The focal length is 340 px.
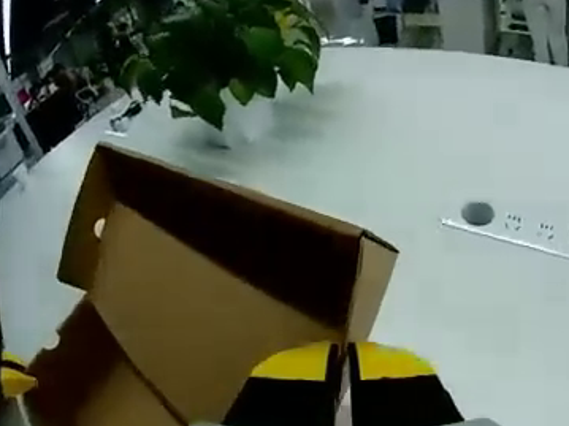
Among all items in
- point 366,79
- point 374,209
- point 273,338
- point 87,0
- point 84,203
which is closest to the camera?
point 273,338

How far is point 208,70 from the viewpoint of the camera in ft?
1.60

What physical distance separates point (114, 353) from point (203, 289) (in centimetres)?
23.8

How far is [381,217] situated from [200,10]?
1.335 ft

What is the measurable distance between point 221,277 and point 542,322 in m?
0.28

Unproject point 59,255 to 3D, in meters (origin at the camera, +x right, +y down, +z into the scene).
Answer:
(-0.469, 0.092, 0.572)

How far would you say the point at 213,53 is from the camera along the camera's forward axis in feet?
1.55

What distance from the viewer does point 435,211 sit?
37.0cm

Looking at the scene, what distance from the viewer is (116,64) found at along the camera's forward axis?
5125mm

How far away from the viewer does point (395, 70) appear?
717 millimetres

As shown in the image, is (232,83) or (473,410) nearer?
(473,410)

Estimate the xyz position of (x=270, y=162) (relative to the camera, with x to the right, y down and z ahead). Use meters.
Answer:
(-0.025, -0.085, 0.559)

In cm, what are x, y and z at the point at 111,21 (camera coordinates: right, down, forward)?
(-331.8, -334.4, 476.5)

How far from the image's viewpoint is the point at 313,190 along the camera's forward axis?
0.47m

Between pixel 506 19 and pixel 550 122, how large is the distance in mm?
2558

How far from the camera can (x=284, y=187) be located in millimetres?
496

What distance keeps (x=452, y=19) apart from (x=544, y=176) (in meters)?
2.70

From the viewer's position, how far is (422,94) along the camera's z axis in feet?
1.95

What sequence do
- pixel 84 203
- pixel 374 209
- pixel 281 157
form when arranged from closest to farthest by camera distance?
pixel 84 203 → pixel 374 209 → pixel 281 157

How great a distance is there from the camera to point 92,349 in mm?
315

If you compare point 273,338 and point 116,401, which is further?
point 116,401

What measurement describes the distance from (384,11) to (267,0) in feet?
12.37
